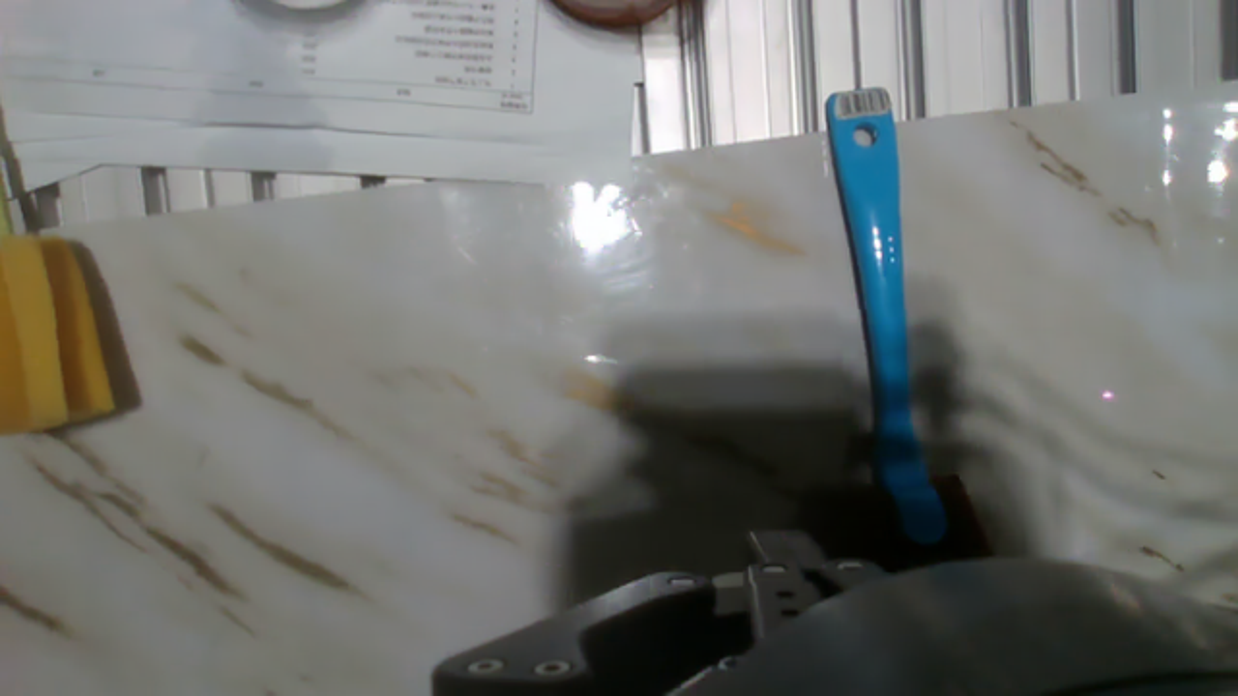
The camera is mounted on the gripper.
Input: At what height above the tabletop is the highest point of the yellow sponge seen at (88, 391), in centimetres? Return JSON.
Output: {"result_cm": 3.1}
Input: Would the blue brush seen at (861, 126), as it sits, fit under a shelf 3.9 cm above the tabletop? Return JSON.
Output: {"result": true}
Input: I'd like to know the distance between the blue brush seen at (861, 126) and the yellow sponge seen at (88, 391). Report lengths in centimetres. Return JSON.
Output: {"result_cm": 32.4}
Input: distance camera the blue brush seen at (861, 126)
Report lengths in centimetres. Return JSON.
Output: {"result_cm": 36.0}
